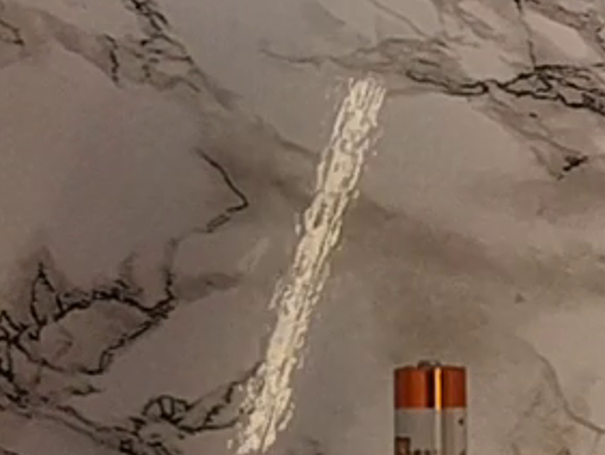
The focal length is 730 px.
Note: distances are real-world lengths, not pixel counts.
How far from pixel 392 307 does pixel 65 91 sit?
0.09m

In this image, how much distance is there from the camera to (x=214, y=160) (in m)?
0.16

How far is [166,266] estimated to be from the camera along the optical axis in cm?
15.6

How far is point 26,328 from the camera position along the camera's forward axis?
0.491ft

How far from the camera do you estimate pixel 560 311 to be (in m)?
0.17

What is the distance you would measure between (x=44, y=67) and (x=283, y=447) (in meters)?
0.10

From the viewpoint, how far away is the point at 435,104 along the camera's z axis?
17.2cm

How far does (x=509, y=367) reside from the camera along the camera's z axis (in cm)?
16.3

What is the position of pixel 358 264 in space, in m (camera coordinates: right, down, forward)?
(0.013, 0.008, 0.163)

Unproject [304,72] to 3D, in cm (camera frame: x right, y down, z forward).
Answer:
(0.0, -3.6, 16.9)

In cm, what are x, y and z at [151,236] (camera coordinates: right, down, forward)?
(-3.3, 0.2, 15.7)

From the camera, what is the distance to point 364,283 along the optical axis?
16.2 cm

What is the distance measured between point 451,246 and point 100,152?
83mm

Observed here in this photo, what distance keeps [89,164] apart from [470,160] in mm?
89

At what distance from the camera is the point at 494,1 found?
181 millimetres

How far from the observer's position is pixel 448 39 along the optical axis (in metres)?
0.18

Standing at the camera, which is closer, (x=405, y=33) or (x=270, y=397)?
(x=270, y=397)

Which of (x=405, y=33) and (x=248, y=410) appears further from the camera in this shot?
(x=405, y=33)

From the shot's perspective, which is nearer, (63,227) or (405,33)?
(63,227)

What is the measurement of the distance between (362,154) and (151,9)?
0.06 m

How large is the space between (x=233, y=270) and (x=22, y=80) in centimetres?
6.6
